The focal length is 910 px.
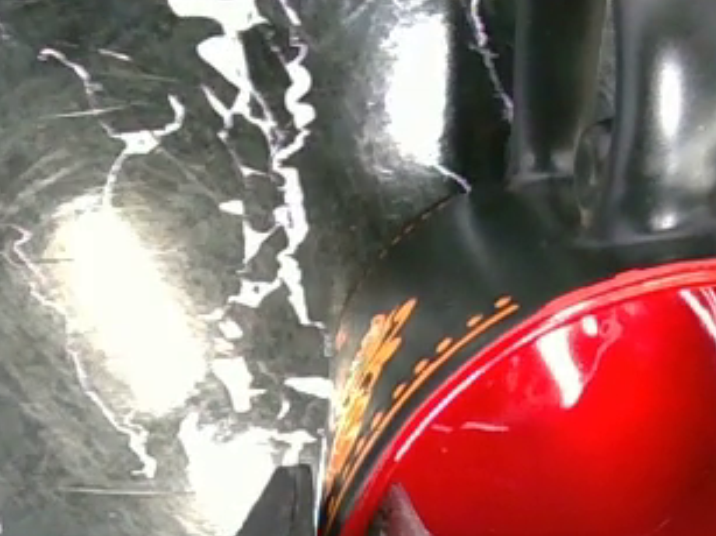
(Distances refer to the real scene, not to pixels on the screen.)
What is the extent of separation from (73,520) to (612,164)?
6.82 inches

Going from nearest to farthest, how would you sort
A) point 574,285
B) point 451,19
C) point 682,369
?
point 574,285, point 682,369, point 451,19

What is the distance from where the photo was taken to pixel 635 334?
18.5cm

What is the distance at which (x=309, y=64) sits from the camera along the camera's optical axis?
211 millimetres

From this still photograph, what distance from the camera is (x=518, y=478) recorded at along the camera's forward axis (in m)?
0.191

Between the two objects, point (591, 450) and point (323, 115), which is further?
point (323, 115)

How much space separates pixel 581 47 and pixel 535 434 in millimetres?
77

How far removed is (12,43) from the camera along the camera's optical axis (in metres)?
0.209

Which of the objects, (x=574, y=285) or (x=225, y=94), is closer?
(x=574, y=285)

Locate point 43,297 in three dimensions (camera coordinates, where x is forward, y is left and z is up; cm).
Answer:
(21.9, 7.6, -0.7)

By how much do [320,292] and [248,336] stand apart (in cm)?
2.1

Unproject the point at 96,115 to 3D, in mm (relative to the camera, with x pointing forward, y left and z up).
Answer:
(212, 59, 34)

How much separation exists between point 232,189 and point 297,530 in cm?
11.5

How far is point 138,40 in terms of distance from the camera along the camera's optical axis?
0.210 m

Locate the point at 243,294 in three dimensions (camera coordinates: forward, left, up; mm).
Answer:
(220, 27, -7)

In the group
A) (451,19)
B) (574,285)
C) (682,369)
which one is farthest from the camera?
(451,19)

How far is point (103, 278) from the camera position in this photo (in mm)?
219

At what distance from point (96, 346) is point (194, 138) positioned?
0.183 feet

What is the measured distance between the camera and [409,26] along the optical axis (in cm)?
21.1

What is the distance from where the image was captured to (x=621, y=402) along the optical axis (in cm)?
18.7

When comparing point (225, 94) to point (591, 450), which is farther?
point (225, 94)

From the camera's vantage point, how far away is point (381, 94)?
0.698 ft
